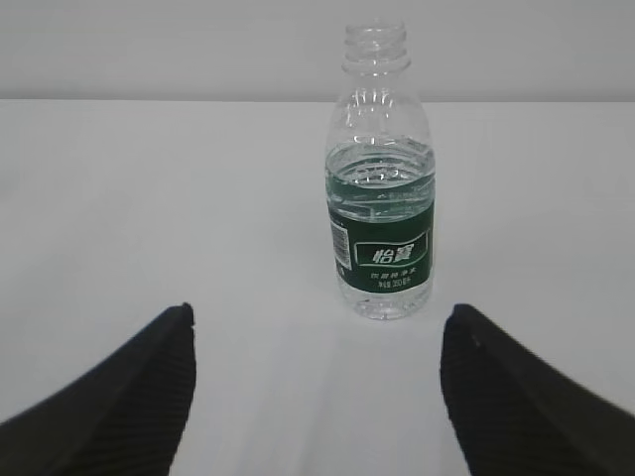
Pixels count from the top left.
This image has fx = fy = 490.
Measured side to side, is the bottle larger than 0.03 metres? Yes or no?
yes
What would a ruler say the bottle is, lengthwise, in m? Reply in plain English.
It's 0.175 metres long.
